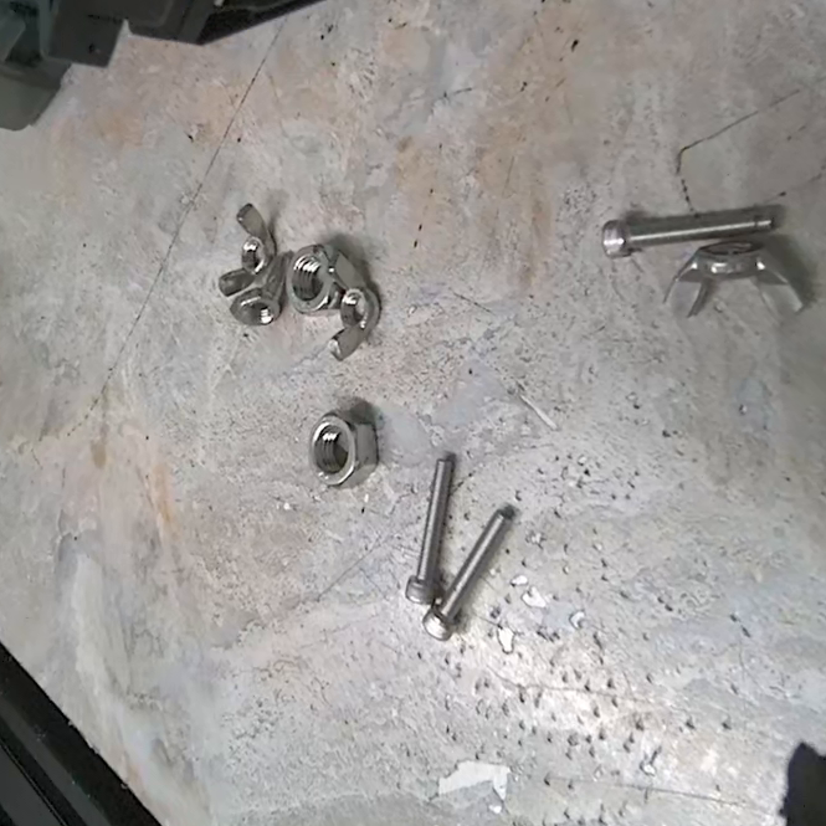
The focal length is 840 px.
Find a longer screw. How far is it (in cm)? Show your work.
Pixel: (496, 527)
Endpoints: (432, 635), (502, 506)
Span in the image = √((502 - 432)² + (635 - 506)²) = 147 px
Actual span ≈ 3.6 cm
Depth = focal length × actual span / span in the image = 840 × 3.6 / 147 = 20.6 cm
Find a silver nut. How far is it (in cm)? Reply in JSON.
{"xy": [339, 439], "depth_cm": 24.6}
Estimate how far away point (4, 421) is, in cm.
37.8
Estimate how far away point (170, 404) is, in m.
0.302
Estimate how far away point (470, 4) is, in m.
0.231
